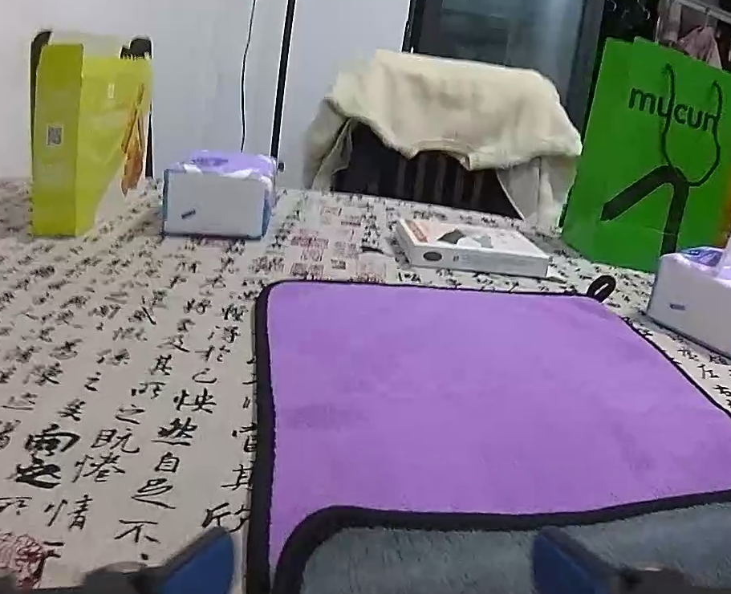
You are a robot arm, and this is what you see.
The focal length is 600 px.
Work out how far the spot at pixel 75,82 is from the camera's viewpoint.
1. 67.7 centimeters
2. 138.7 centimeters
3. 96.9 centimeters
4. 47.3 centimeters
4.

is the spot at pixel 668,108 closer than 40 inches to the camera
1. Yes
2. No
1.

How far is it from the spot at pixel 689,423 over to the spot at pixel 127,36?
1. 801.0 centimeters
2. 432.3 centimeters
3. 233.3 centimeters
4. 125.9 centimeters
4.

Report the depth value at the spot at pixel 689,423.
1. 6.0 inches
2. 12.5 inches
2.

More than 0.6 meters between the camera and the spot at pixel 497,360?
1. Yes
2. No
2.

